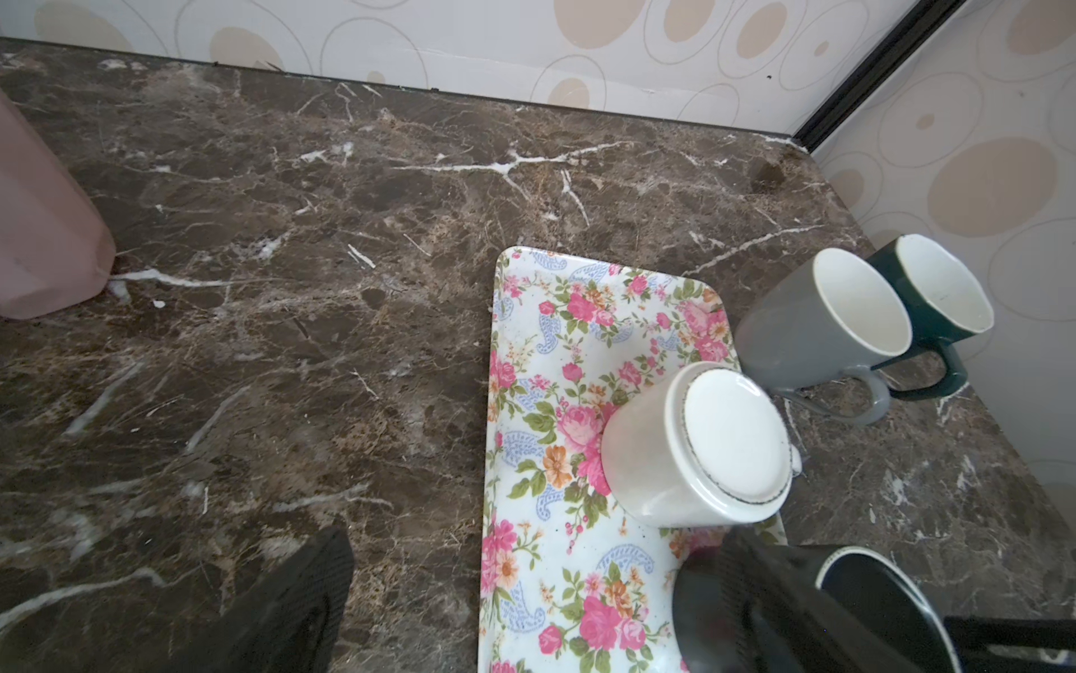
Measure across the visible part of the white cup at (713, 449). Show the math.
Physical span ≈ 10.7 cm
Edges: (621, 505), (777, 412)
Apparent span = √((777 - 621)² + (505 - 412)²) = 182 px
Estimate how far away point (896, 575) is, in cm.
17.8
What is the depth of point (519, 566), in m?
0.221
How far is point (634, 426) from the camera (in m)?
0.225
